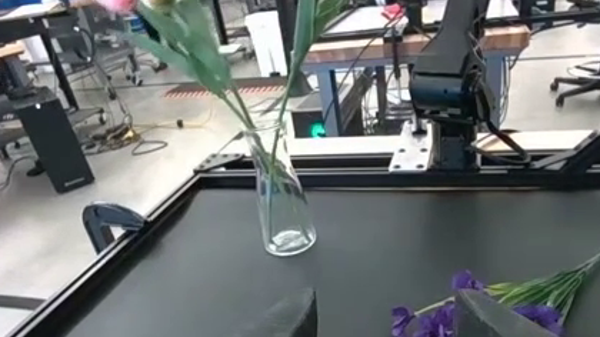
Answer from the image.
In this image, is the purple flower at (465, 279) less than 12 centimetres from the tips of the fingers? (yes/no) No.
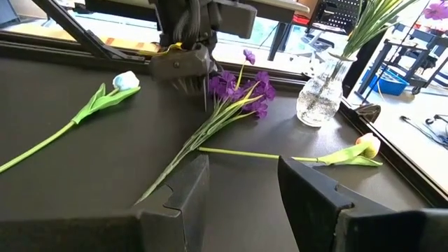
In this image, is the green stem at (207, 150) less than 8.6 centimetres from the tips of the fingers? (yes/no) No.
